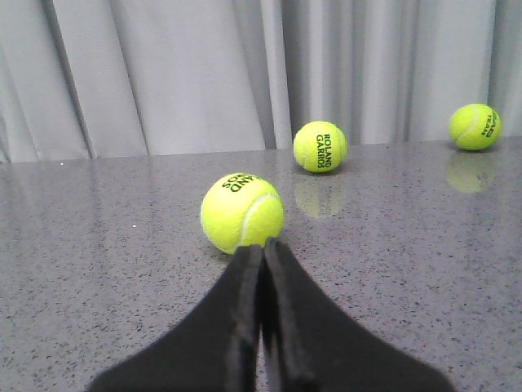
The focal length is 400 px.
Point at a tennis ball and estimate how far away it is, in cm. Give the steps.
Location: (241, 207)
Edge pixels: (201, 221), (281, 200)
Span in pixels = sqrt((281 - 201)^2 + (221 - 200)^2) = 83 px
True span: about 6.6 cm
Distance from the camera = focal length * true span / span in pixels = 400 * 6.6 / 83 = 31.8 cm
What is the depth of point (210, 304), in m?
0.083
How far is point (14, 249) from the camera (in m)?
0.376
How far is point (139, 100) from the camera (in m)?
0.644
